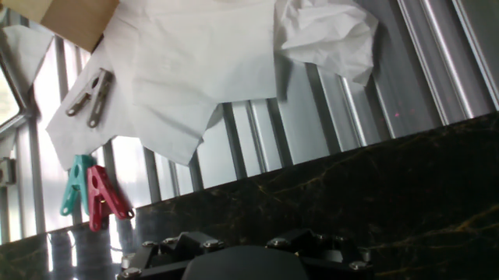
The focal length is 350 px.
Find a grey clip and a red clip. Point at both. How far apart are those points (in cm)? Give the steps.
Grey clip: pixel (94, 92), depth: about 32.8 cm
Red clip: pixel (106, 202), depth: about 31.8 cm
Difference in the image plane: about 10.1 cm
Depth difference = 32.8 - 31.8 = 1.0 cm
Total distance = sqrt(difference in the image plane^2 + depth difference^2) = sqrt(10.1^2 + 1.0^2) = 10.1 cm
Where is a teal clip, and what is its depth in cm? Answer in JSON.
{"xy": [83, 160], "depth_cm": 32.2}
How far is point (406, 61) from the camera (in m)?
0.284
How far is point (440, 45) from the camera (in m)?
0.281
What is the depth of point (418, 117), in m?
0.274
